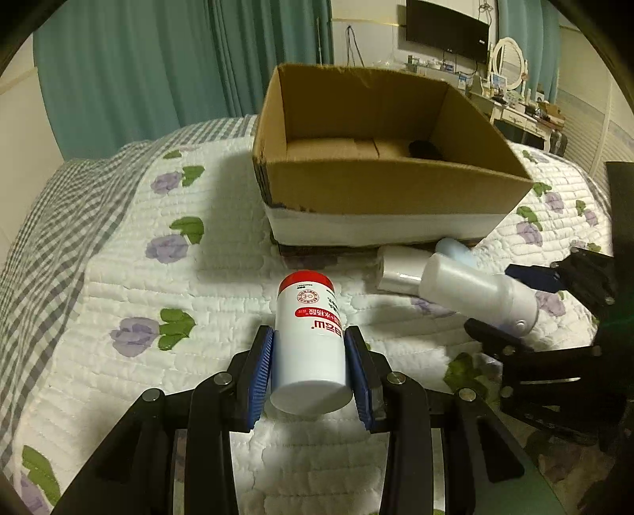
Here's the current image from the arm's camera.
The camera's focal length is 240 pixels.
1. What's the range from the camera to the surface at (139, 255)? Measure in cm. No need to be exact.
Roughly 20 centimeters.
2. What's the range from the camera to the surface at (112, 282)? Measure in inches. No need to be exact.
The depth is 7 inches.
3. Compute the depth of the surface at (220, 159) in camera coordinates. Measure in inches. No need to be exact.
Depth: 11 inches.
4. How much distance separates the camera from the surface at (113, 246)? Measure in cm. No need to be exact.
Maybe 20 centimeters.
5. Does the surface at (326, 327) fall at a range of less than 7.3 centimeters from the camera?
No.
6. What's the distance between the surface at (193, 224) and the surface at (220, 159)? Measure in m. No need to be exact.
Estimated: 0.11 meters.
